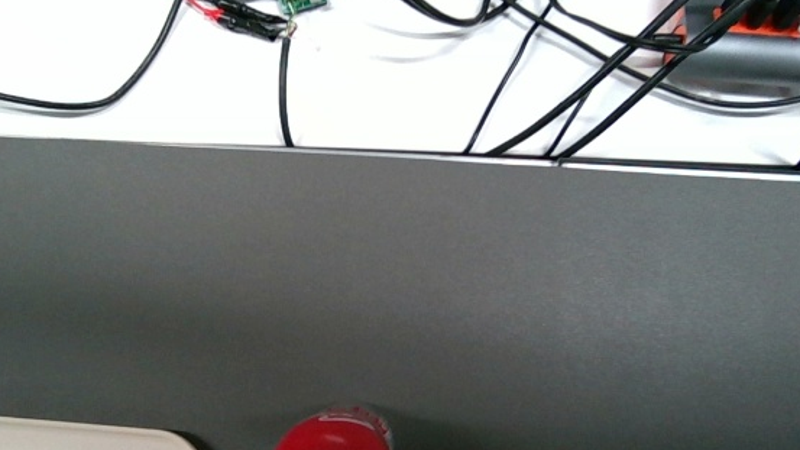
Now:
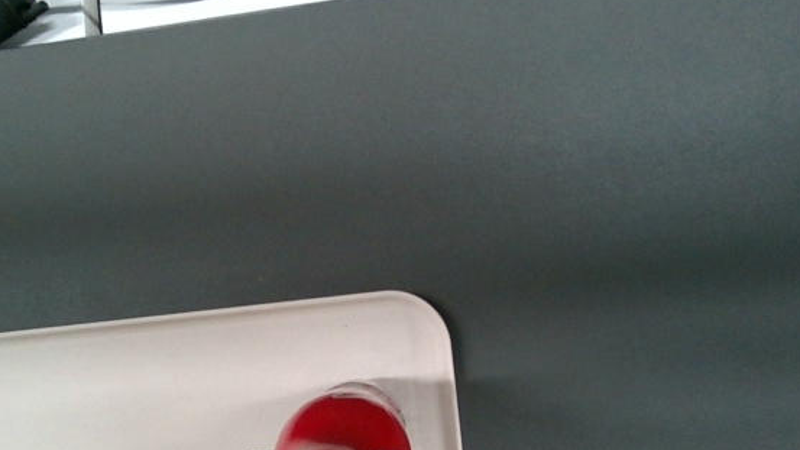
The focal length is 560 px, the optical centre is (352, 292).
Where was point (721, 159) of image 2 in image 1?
[496, 362]
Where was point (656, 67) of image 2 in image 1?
[452, 264]
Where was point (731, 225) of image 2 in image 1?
[495, 427]
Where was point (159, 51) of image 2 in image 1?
[11, 160]
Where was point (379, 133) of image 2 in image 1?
[190, 277]
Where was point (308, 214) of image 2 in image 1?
[109, 340]
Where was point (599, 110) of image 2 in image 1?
[394, 295]
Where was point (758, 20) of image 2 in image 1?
[549, 241]
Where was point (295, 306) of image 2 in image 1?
[77, 426]
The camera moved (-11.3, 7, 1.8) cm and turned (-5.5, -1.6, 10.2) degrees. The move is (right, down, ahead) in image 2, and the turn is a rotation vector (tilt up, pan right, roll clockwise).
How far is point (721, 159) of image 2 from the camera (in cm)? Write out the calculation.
Same point in image 1: (496, 362)
Lens distortion: small
Without the rotation = (496, 362) rotated by (5.5, 1.6, -10.2) degrees = (517, 281)
Parallax in x = 517 - 721 = -204 px
Pixels from centre = 517 - 352 = 165 px
Depth = (focal length * move right - pixels from centre * move ahead) / parallax = (560 * (-11.3) - 165 * 1.8) / (-204) = (-6328 - 297) / (-204) = -6625 / (-204) = 32.5 cm
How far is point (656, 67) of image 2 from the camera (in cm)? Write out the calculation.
Same point in image 1: (452, 264)
Lens distortion: small
Without the rotation = (452, 264) rotated by (5.5, 1.6, -10.2) degrees = (458, 191)
Parallax in x = 458 - 656 = -198 px
Pixels from centre = 458 - 352 = 106 px
Depth = (focal length * move right - pixels from centre * move ahead) / parallax = (560 * (-11.3) - 106 * 1.8) / (-198) = (-6328 - 190.8) / (-198) = -6518.8 / (-198) = 32.9 cm
